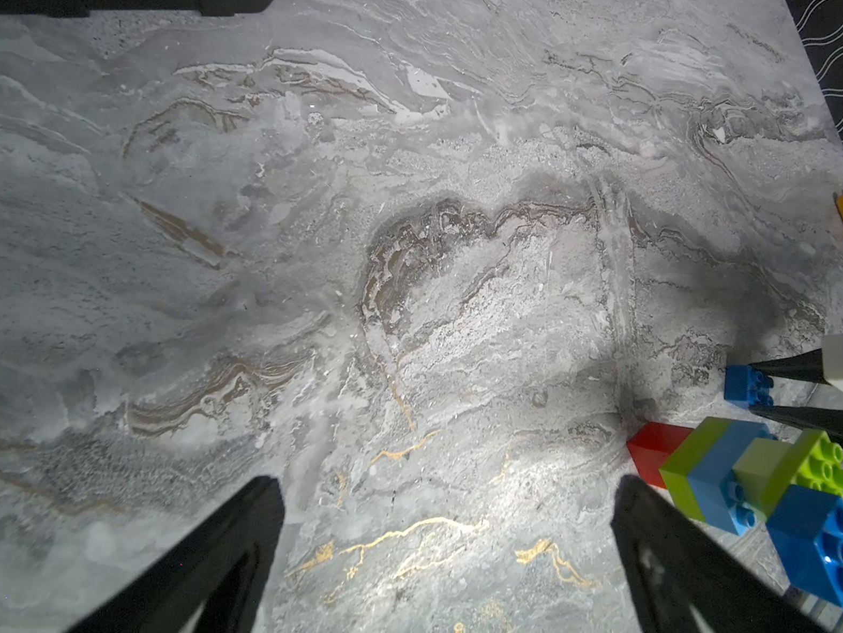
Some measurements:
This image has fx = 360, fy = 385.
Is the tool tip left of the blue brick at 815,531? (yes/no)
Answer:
Yes.
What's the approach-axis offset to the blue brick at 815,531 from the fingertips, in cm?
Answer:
3.9 centimeters.
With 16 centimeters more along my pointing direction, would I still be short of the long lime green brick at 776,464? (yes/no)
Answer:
No.
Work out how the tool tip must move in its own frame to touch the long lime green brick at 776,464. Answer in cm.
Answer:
Right 18.5 centimeters, down 8.4 centimeters and forward 7.8 centimeters.
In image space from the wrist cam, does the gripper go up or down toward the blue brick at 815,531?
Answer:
Down.
